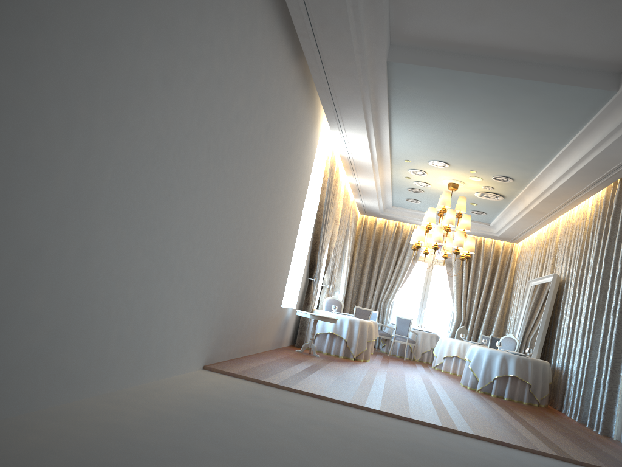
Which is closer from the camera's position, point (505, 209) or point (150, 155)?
point (150, 155)

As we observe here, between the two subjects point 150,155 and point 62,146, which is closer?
point 62,146

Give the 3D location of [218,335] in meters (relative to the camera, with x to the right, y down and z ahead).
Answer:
(-1.11, 1.23, 6.48)

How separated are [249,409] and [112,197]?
85.4 inches

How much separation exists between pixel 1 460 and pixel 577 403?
9.03 metres

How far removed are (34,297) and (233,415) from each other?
6.20 ft

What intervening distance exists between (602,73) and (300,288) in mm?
6601

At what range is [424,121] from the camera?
909 cm

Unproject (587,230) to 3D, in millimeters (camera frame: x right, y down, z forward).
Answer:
(5336, -64, 10389)

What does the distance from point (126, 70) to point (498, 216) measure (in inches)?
500

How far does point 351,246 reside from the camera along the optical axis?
16.4 meters

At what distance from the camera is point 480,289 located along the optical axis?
54.2 feet

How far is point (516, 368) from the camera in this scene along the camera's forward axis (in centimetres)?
991

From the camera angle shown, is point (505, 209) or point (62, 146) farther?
point (505, 209)

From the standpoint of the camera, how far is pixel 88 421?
334 centimetres

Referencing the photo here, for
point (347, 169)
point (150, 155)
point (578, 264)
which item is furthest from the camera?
point (347, 169)

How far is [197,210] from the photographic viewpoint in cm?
512

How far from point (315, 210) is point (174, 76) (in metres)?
7.14

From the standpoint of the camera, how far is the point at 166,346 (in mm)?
5040

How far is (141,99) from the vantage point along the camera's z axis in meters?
3.80

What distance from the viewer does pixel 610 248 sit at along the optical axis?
357 inches

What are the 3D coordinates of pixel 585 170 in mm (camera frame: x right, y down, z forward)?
(4563, -1044, 8943)

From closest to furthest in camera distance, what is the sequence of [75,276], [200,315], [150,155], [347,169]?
[75,276]
[150,155]
[200,315]
[347,169]
